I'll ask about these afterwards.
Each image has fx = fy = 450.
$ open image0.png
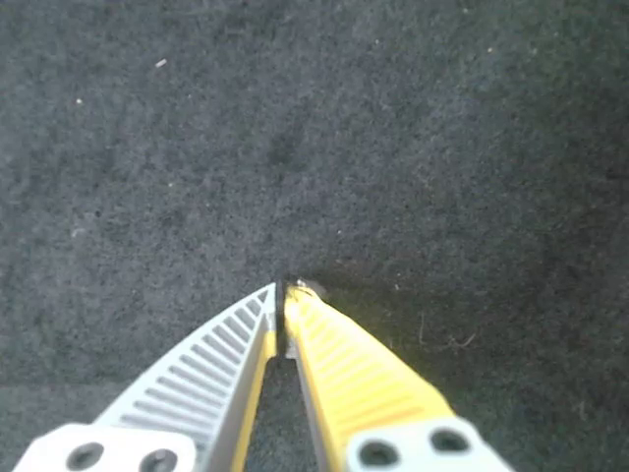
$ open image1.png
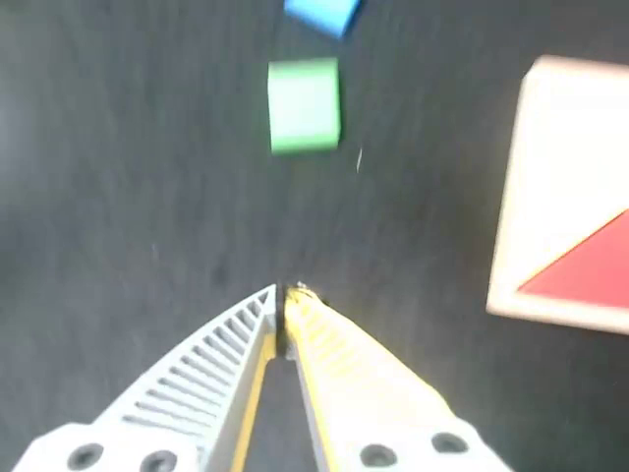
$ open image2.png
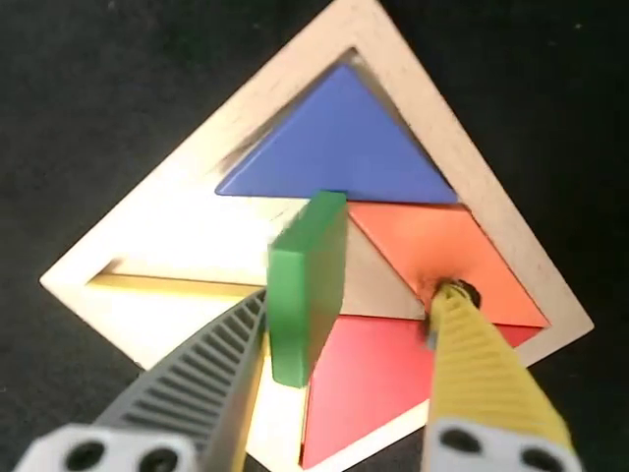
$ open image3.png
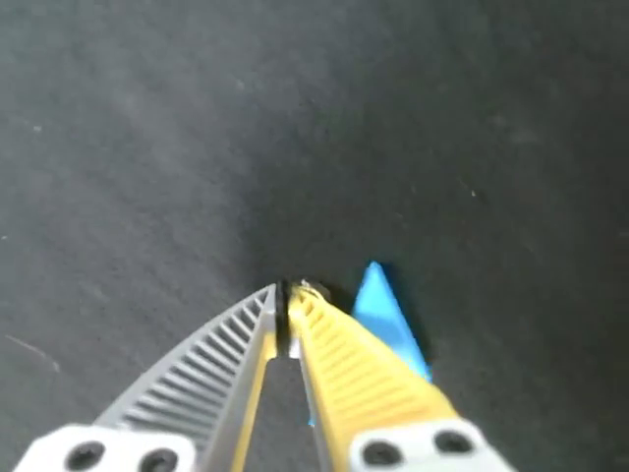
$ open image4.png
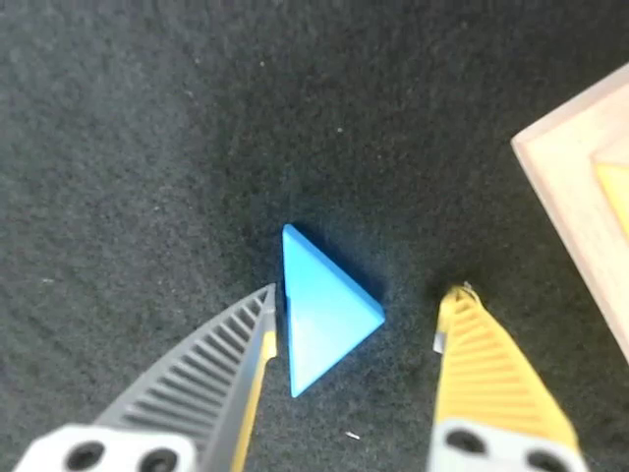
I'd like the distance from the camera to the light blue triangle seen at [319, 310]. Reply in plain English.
Its depth is about 11.0 cm.
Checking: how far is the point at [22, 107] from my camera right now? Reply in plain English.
The camera is 10.6 cm from the point at [22, 107].
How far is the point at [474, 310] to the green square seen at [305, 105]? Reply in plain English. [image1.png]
Best guess: 13.9 cm.
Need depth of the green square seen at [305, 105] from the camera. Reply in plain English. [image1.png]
Approximately 23.0 cm.
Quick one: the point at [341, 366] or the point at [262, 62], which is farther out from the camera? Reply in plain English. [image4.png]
The point at [341, 366] sits farther back.
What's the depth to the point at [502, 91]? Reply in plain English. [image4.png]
9.8 cm from the camera.
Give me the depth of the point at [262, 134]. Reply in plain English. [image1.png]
That's 24.4 cm.
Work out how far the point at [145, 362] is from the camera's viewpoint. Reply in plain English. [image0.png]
13.2 cm from the camera.
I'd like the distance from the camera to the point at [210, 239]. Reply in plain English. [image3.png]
Around 12.1 cm.
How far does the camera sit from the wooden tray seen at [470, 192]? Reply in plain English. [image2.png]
Roughly 12.0 cm.
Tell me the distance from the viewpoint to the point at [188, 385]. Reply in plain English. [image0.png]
Its depth is about 8.6 cm.
